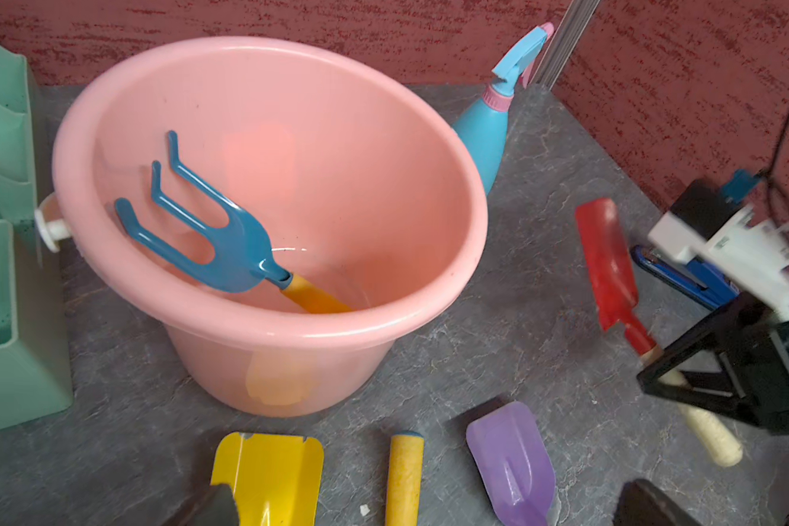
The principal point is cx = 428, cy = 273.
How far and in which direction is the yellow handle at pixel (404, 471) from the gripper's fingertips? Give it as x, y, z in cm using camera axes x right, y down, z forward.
-1.5, 8.3, 19.5
